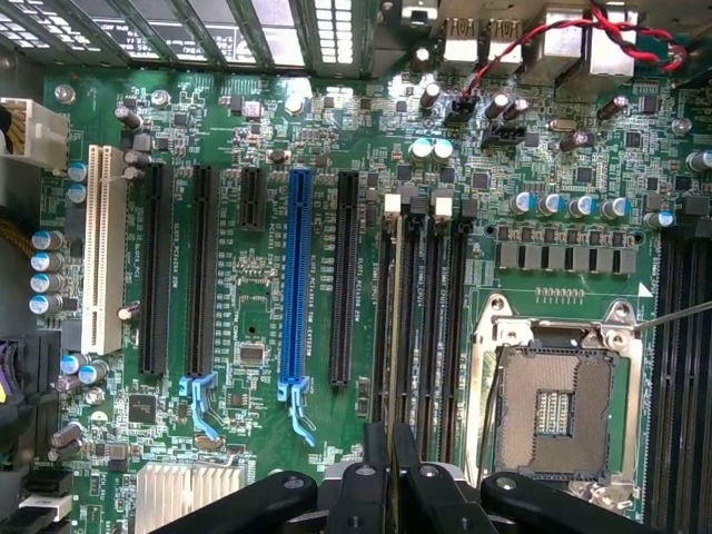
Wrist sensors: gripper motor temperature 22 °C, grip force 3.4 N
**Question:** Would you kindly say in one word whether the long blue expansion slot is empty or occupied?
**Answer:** Empty

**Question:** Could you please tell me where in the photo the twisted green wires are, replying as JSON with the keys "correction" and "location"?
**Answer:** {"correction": "the twisted wires are red, not green", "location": "top right"}

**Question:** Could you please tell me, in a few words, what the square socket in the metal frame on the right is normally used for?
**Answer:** Holding a computer processor

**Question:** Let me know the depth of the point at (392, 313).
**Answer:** approximately 18.7 cm

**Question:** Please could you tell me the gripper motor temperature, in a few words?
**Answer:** 22 °C

